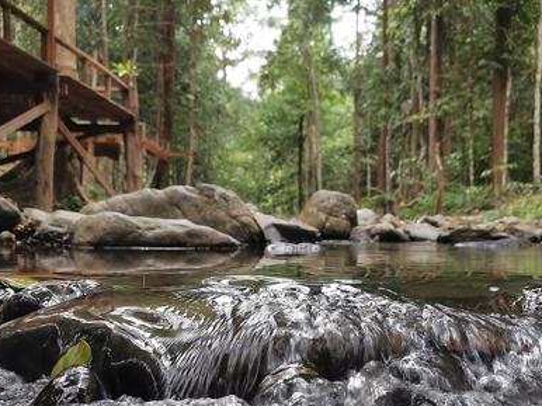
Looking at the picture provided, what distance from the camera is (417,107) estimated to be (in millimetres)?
18739

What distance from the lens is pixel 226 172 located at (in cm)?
3060

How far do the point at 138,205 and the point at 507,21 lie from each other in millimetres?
10802

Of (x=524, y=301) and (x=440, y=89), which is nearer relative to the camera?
(x=524, y=301)

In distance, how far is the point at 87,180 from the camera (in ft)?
59.2

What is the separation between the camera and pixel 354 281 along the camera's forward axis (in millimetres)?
4307

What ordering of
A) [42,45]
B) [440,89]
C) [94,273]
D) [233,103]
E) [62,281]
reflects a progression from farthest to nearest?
[233,103] > [440,89] > [42,45] > [94,273] > [62,281]

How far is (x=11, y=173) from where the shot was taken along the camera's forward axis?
1373 cm

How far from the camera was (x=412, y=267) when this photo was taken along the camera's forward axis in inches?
227

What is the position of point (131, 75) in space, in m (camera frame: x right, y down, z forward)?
(-3.17, -2.90, 14.80)

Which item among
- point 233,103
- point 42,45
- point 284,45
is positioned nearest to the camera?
point 42,45

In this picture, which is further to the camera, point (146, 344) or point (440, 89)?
point (440, 89)

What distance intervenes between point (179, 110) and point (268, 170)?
980cm

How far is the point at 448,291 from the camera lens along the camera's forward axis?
3.87 m

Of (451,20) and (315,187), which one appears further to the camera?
(315,187)

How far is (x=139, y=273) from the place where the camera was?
512 cm

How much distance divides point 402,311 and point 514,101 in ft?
58.3

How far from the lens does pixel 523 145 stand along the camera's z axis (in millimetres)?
19081

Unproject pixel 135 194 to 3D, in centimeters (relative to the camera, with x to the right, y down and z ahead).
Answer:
(-219, -12, 1038)

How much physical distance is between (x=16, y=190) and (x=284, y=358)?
11680 mm

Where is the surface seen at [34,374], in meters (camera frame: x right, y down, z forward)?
(-1.04, 0.76, 2.78)

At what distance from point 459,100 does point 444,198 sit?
9.64 ft

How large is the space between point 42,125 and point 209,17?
38.9 feet
